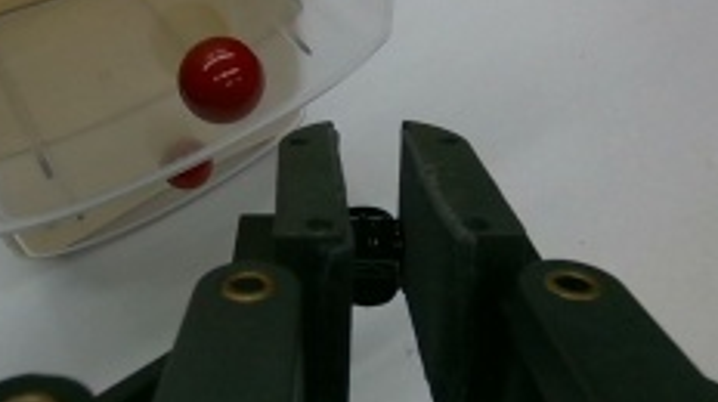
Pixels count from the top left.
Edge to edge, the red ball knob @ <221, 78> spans 1.7 centimeters.
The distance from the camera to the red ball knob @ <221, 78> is 13.0 centimeters.
